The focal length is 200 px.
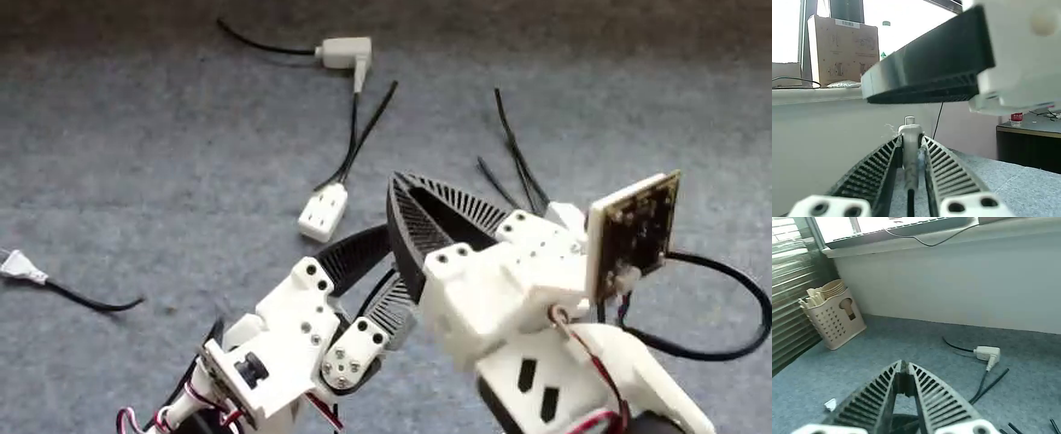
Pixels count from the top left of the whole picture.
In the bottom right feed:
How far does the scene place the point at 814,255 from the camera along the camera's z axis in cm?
73.5

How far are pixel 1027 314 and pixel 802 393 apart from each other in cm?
58.4

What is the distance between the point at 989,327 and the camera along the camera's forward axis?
545mm

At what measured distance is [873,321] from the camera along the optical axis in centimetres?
73.3

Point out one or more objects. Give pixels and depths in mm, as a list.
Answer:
- beige basket (833, 314): 631 mm

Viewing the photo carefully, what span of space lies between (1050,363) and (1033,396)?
90mm

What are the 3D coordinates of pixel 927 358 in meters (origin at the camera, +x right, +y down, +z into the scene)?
(0.013, 0.080, 0.505)

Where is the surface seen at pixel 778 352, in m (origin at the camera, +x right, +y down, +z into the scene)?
(-0.464, 0.084, 0.656)

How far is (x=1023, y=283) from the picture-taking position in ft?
1.477

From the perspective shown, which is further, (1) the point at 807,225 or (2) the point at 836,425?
(1) the point at 807,225

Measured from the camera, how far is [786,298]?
0.668 metres

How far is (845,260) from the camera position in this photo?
724mm

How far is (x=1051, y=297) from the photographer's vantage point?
438 mm

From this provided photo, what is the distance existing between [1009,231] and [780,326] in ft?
2.304

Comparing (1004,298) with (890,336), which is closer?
(1004,298)

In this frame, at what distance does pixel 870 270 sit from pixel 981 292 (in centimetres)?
38.0

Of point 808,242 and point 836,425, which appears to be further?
point 808,242

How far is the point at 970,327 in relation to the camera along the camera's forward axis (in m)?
0.562
